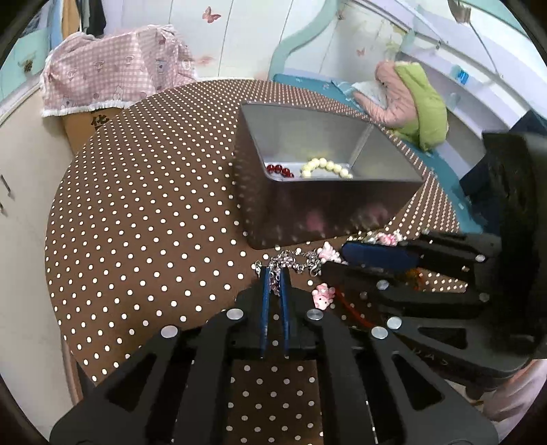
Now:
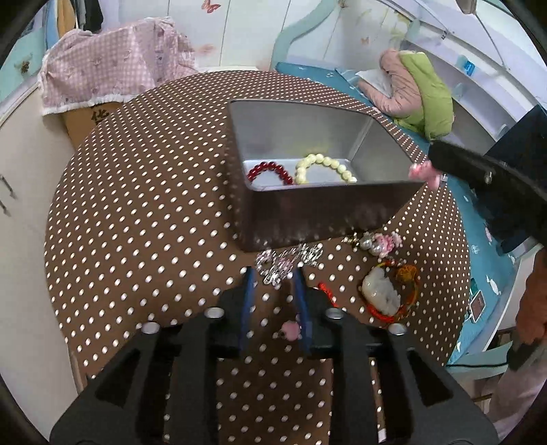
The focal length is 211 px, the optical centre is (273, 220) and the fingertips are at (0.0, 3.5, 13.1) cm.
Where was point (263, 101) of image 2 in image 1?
[273, 105]
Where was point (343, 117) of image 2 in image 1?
[346, 123]
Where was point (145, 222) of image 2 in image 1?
[153, 219]
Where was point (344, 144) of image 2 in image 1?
[346, 149]
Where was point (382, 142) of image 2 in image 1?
[382, 147]
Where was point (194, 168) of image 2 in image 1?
[202, 169]
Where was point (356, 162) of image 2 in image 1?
[356, 167]
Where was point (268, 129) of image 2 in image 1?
[277, 132]
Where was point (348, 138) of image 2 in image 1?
[350, 143]
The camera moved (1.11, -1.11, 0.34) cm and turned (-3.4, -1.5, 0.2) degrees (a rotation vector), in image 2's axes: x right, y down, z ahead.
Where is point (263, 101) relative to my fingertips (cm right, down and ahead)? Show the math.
Match in image 1: (273, 105)
Lens distortion: too large to triangulate
Estimated depth ≈ 14.6 cm
Right of the camera ≈ -0.8 cm
Down from the camera ≈ -9.3 cm
From the fingertips = (right, down, depth) - fingertips = (-0.8, -9.3, 14.6) - (0.0, 3.5, 13.1) = (-0.8, -12.8, 1.5) cm
Between the fingers? no
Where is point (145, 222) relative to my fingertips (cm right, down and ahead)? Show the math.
Match in image 1: (153, 219)
Lens distortion: too large to triangulate
Estimated depth ≈ 14.6 cm
Right of the camera ≈ -10.2 cm
Down from the camera ≈ 0.1 cm
From the fingertips = (right, down, depth) - fingertips = (-10.2, 0.1, 14.6) - (0.0, 3.5, 13.1) = (-10.2, -3.4, 1.5) cm
Between the fingers? no
